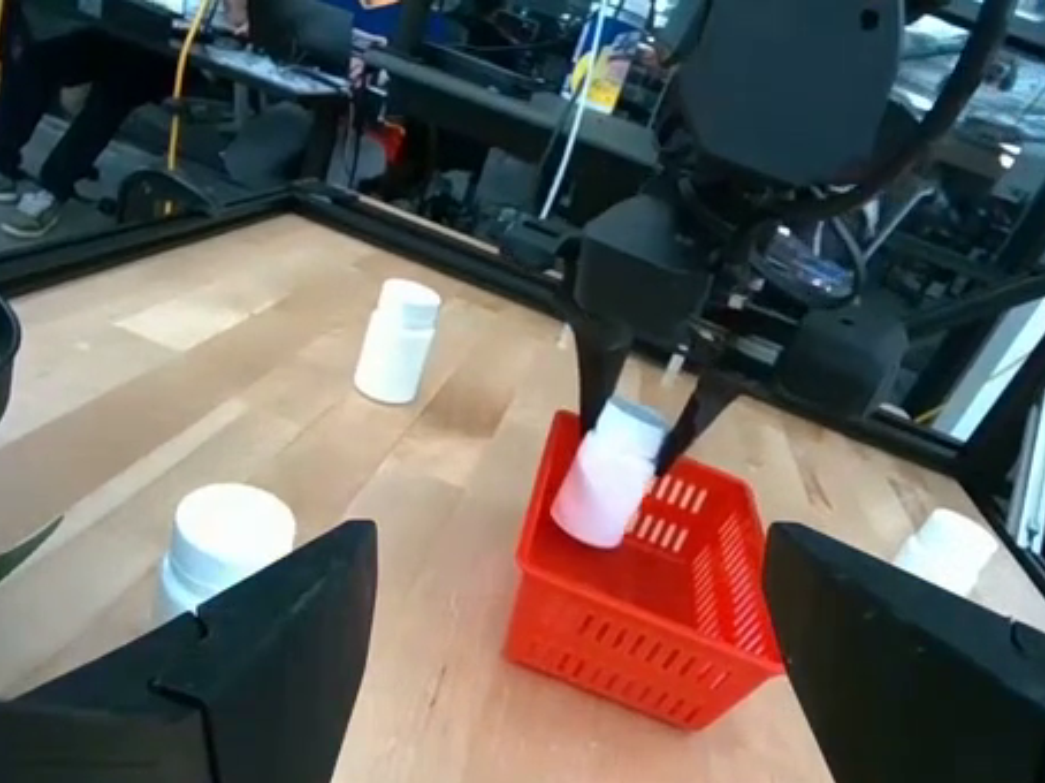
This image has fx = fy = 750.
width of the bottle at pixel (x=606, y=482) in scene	0.038 m
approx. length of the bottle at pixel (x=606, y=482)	0.077 m
